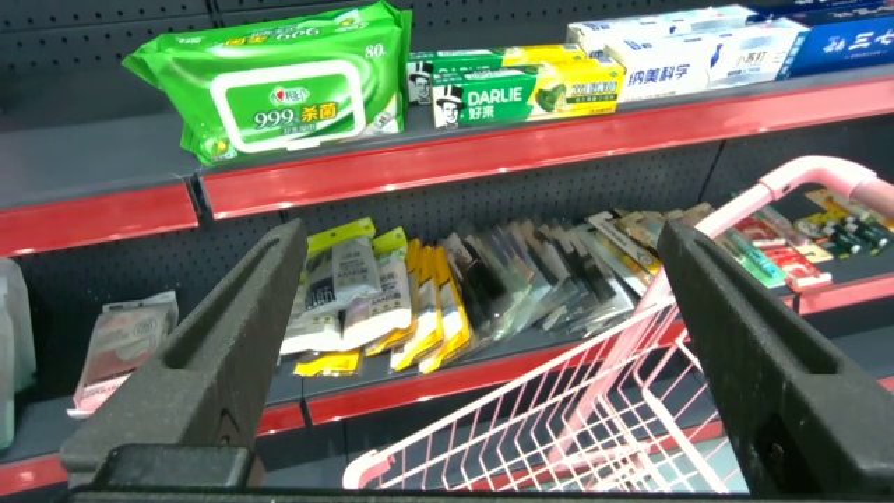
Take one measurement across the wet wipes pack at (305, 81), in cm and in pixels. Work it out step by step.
True size ~ 18.6 cm
Opposite edges: (173, 101), (405, 66)
Apparent size = sqrt((405 - 173)**2 + (101 - 66)**2) = 235 px
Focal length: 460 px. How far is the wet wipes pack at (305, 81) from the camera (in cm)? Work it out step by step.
Depth = focal length * true size / apparent size = 460 * 18.6 / 235 = 36.4 cm
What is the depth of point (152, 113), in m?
0.494
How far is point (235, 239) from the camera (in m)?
0.818
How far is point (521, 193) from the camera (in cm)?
87.8
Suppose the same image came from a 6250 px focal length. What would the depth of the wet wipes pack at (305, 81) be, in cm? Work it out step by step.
Depth = focal length * true size / apparent size = 6250 * 18.6 / 235 = 494.7 cm
